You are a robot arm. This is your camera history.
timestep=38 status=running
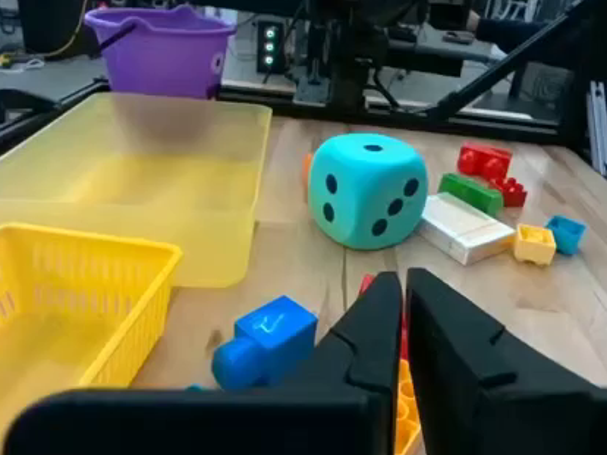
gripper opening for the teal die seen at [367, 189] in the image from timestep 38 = 10.5 centimetres.
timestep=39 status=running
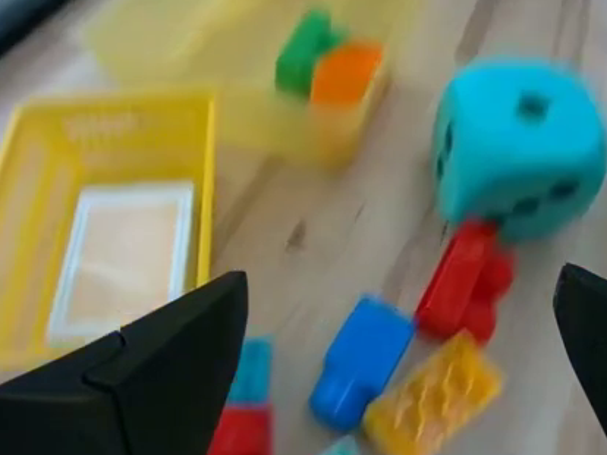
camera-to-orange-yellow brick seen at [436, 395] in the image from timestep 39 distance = 23.0 centimetres.
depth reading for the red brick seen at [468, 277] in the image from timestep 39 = 25.2 centimetres.
